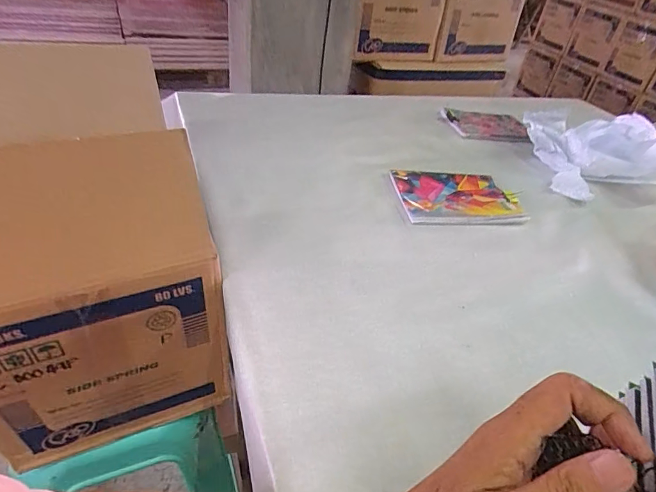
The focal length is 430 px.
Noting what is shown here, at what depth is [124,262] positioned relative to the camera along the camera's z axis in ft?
1.453

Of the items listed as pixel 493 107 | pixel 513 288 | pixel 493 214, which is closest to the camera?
pixel 513 288

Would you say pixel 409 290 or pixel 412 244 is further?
pixel 412 244

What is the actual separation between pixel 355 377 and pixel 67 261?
30.5 centimetres

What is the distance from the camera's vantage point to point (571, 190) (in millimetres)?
746

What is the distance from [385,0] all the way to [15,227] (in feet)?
2.955

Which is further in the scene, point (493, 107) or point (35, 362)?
point (493, 107)

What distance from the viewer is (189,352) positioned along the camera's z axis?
0.560 m

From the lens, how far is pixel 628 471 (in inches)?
6.89

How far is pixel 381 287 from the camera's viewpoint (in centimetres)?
53.9

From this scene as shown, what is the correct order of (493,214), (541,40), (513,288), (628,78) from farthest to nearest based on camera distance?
(541,40) → (628,78) → (493,214) → (513,288)

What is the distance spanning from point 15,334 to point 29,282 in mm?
55

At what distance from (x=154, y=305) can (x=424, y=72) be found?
0.968m

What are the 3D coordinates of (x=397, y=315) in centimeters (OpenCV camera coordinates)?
(8.3, 8.3, 50.8)

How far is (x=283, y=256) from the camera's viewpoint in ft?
1.870

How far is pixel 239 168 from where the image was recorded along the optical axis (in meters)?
0.708

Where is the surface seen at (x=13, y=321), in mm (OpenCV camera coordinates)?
(-295, 71, 410)

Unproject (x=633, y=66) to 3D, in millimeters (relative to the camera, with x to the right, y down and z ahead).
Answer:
(1205, -706, 1682)

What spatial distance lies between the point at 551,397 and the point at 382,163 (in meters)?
0.625

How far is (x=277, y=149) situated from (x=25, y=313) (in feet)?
1.673

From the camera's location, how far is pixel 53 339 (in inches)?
17.59

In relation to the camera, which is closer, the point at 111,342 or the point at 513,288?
the point at 111,342

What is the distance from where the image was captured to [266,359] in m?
0.437
